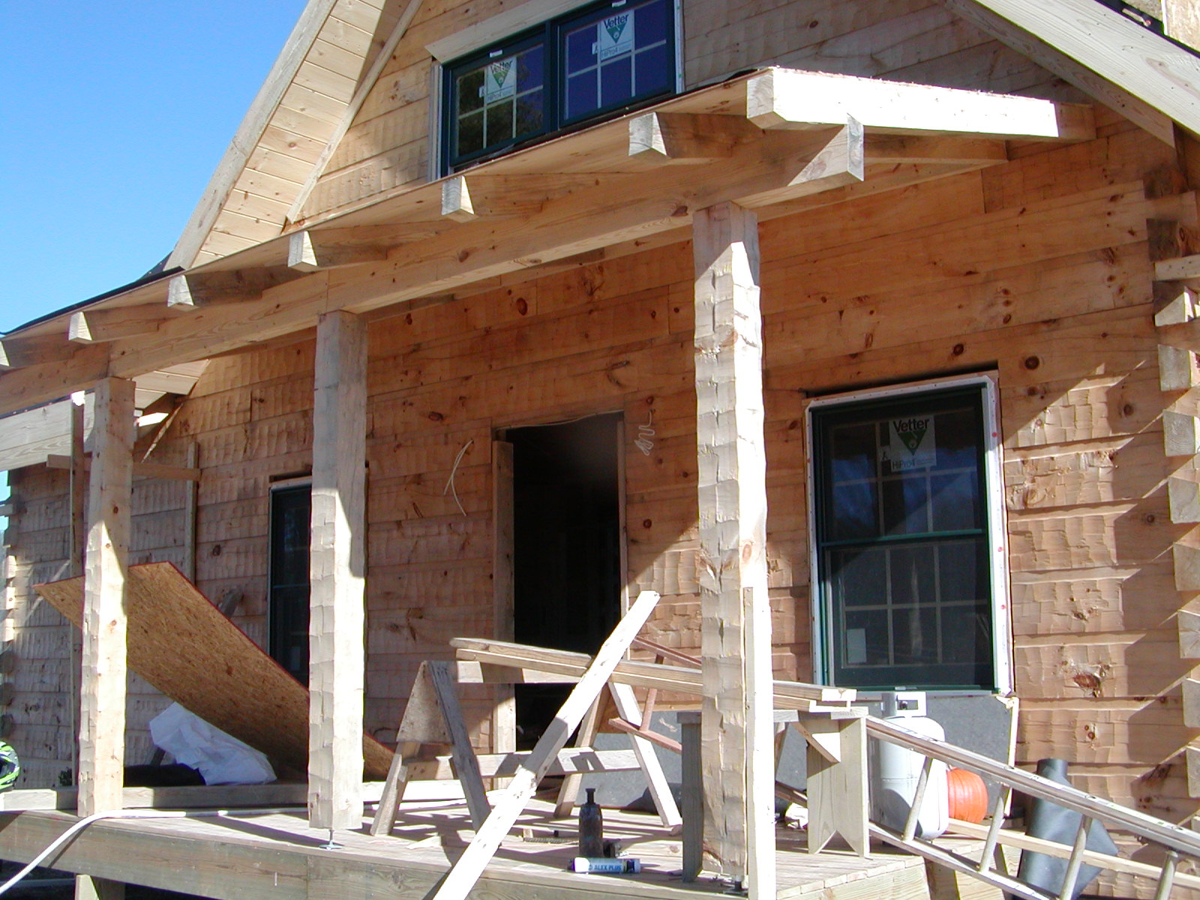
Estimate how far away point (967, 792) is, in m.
5.645
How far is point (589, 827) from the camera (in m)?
4.922
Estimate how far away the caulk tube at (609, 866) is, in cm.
458.6
